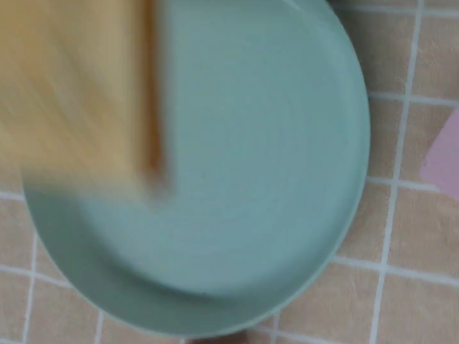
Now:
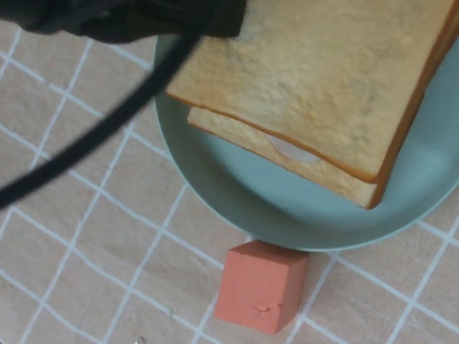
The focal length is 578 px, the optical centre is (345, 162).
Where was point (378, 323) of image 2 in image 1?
out of view
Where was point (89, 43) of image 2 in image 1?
out of view
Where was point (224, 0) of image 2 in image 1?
moved
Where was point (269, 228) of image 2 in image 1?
[195, 321]
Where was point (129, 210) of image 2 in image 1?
out of view
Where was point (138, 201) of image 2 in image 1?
out of view
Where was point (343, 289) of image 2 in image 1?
out of view
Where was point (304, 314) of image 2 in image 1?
out of view
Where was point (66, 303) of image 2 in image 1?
out of view
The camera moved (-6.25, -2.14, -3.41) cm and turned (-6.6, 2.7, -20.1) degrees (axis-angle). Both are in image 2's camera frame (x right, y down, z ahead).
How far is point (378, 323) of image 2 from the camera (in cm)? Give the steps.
Same point in image 1: out of view, so can't triangulate
Depth ~ 31.4 cm
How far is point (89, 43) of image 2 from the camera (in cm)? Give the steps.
Same point in image 1: out of view, so can't triangulate
Depth ~ 35.2 cm
